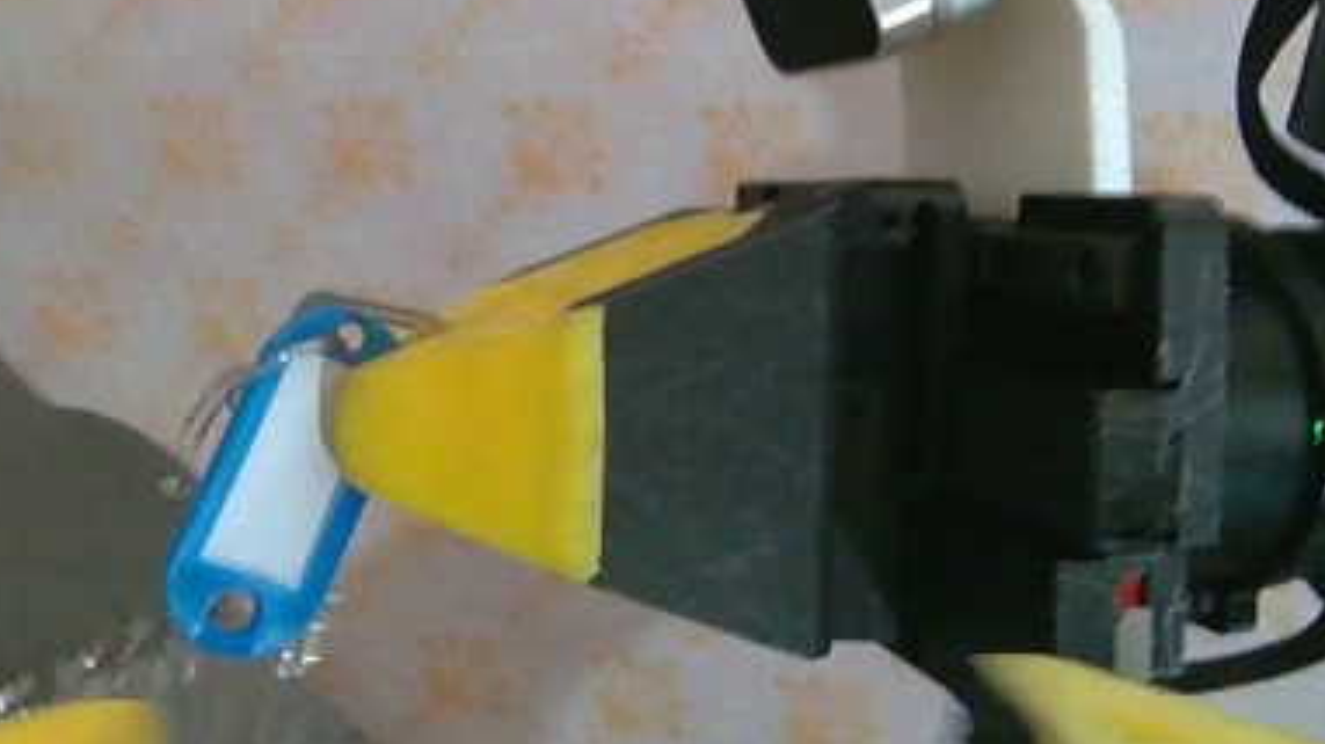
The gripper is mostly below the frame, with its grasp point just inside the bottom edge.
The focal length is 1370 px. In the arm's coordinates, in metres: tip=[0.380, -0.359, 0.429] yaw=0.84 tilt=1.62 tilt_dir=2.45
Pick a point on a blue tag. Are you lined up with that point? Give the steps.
Blue tag: pixel (266, 537)
Going straight down, the gripper lands: below the picture
Offset right in the picture ≈ -0.006 m
Offset up in the picture ≈ 0.075 m
Picture right, in the arm's axes = (cos(yaw), sin(yaw)) = (cos(0.84), sin(0.84)) = (0.667, 0.745)
Picture up, in the arm's axes = (-sin(yaw), cos(yaw)) = (-0.745, 0.667)
Move = offset right × picture right + offset up × picture up = -0.006 × (0.667, 0.745) + 0.075 × (-0.745, 0.667) = (-0.060, 0.046) m
Target = tip + move = (0.380, -0.359) + (-0.060, 0.046) = (0.320, -0.313) m
Distance to move = √((-0.060)² + 0.046²) = 0.076 m
Lined up (within 0.02 m)? 0.076 ≥ 0.02, so no
